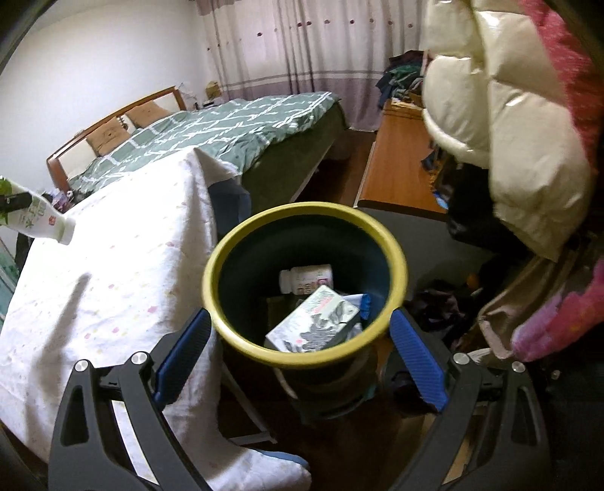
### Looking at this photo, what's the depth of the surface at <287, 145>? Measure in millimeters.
1096

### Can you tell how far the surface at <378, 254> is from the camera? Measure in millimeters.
288

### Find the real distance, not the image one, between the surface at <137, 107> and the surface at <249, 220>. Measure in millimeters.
2799

